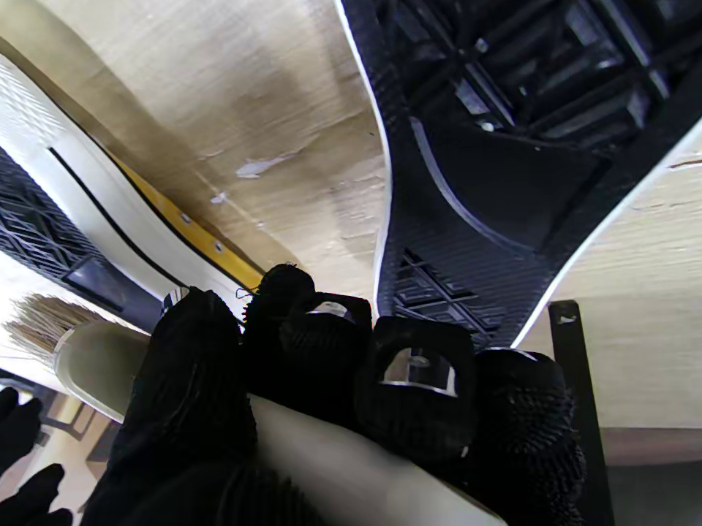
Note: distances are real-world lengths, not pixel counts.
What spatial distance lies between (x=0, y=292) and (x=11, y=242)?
10.93 inches

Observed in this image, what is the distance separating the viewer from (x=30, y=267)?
0.190m

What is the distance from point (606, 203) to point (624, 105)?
24 millimetres

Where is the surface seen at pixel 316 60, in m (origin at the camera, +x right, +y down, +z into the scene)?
(-0.013, -0.072, 0.144)

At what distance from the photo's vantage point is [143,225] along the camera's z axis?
0.174 metres

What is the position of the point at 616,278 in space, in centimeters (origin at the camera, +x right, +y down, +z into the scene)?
(13.1, 0.8, 21.3)

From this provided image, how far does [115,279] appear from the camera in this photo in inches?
7.32

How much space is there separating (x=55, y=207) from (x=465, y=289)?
0.160m

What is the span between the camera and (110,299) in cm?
20.5

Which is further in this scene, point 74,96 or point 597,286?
point 597,286

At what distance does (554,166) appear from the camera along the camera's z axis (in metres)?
0.097

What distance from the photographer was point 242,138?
0.175m

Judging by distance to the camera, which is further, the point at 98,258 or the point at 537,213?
the point at 98,258

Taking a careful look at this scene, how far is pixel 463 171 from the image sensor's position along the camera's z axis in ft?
0.353

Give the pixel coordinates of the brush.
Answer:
(88,359)

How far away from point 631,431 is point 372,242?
30.1 centimetres

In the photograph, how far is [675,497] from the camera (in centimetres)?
33.6
